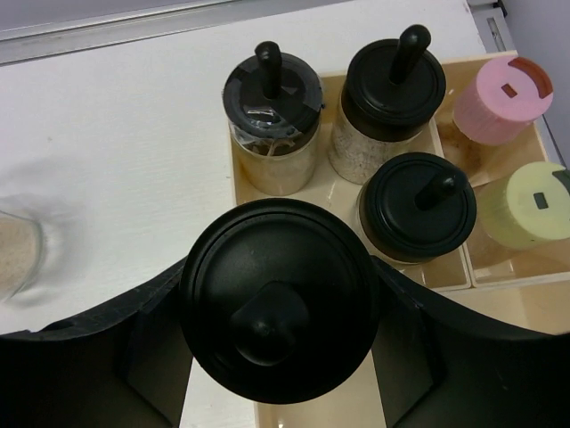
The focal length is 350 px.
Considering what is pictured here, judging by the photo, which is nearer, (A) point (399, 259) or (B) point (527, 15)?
(A) point (399, 259)

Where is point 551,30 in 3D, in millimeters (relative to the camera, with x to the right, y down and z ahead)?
(269, -181, 347)

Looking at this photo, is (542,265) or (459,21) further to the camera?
(459,21)

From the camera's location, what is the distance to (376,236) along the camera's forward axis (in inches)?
7.93

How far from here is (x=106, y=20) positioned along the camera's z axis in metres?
0.376

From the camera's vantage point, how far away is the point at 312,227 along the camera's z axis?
0.106 meters

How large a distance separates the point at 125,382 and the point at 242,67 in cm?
19.2

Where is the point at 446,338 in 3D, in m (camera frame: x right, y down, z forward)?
(0.032, 0.024, 0.068)

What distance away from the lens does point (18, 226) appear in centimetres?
31.1

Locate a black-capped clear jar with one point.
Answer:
(276, 294)

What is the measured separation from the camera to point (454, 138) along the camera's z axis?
0.252 metres

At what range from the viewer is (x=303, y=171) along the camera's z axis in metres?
0.272

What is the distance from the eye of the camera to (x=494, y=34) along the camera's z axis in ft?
1.222

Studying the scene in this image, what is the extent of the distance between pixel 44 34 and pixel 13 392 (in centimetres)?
44.7

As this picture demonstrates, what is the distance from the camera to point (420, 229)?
7.47 inches

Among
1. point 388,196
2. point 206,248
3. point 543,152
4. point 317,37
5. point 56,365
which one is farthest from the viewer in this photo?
point 317,37

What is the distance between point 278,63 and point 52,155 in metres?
0.263

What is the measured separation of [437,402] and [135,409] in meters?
0.068
